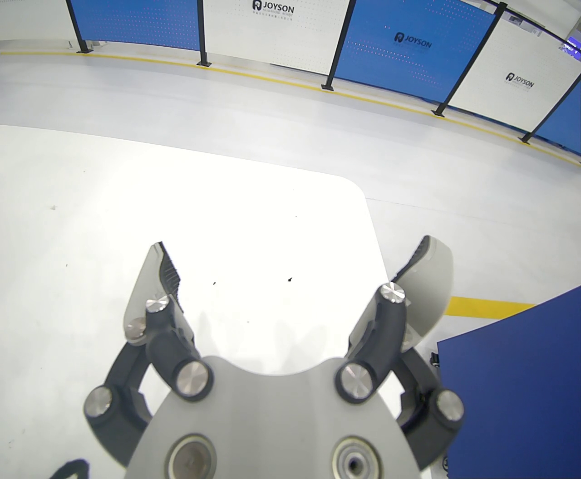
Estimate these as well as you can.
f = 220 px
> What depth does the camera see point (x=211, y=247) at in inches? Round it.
11 inches
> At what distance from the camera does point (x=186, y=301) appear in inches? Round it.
10 inches
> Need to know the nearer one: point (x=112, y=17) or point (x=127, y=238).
Point (x=127, y=238)
